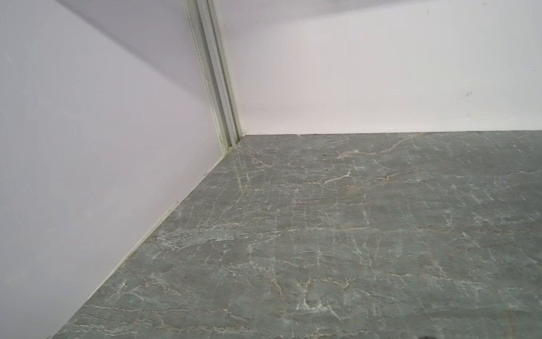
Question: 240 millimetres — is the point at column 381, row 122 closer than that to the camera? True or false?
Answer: false

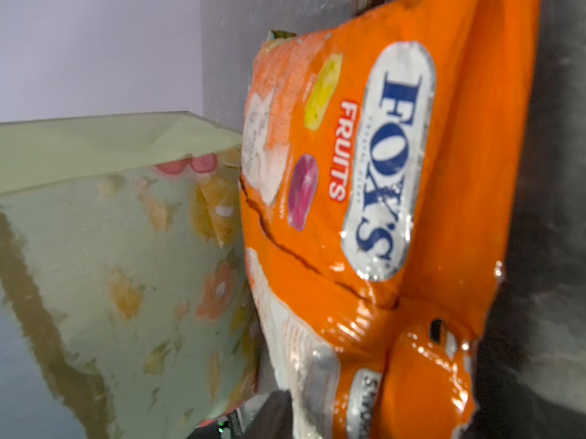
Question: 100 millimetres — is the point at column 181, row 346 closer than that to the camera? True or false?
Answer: false

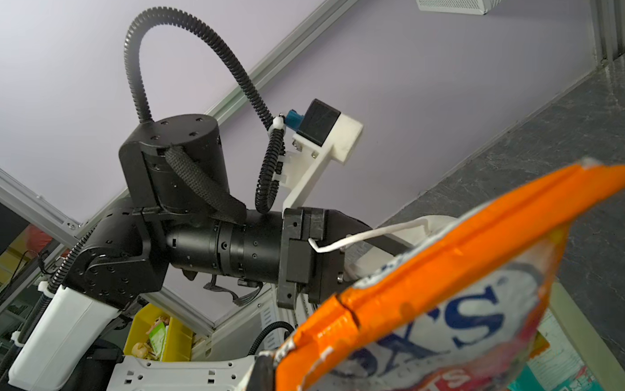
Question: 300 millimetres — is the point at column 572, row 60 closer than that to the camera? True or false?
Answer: false

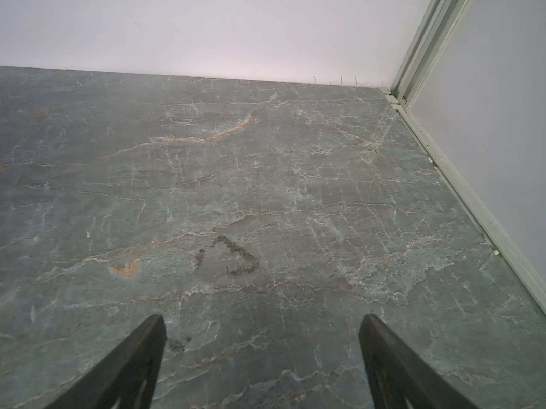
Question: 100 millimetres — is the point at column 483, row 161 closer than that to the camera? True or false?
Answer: false

